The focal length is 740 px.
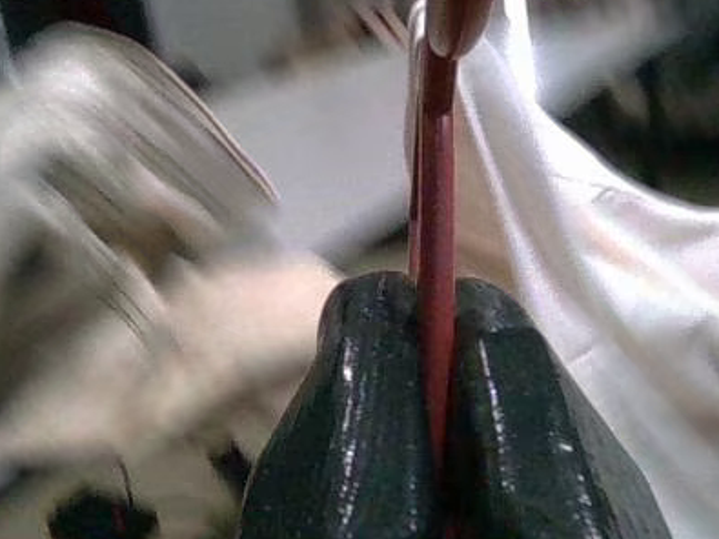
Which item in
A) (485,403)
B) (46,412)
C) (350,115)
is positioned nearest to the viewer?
(485,403)

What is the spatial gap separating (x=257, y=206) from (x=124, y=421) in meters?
0.190

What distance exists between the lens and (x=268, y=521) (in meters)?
0.061

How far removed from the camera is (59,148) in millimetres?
359

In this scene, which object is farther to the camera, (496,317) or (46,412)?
(46,412)

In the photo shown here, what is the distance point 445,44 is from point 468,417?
0.038 metres

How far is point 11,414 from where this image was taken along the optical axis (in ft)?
1.209

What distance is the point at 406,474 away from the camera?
0.201 ft

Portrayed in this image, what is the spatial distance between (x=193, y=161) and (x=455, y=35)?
0.402 meters

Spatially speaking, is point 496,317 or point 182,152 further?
point 182,152

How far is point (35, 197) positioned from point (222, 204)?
0.508 feet

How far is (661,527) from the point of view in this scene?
0.205 ft

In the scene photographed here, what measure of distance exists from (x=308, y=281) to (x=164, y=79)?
14.7 cm

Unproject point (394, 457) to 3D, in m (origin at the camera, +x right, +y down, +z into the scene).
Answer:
(0.003, 0.016, 0.062)

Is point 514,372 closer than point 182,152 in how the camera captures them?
Yes

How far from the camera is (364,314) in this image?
7.7 centimetres

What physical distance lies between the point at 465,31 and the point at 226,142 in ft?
1.353

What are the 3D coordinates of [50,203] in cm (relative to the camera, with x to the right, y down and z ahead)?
(-15.1, -3.2, 35.4)

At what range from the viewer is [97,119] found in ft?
1.248

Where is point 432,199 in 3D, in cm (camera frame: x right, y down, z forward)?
(0.8, -0.8, 8.0)

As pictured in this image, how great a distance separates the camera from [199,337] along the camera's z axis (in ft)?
1.311

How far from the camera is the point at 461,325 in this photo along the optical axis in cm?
7.7

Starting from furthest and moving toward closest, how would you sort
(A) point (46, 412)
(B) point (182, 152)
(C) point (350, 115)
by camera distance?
(C) point (350, 115) > (B) point (182, 152) > (A) point (46, 412)
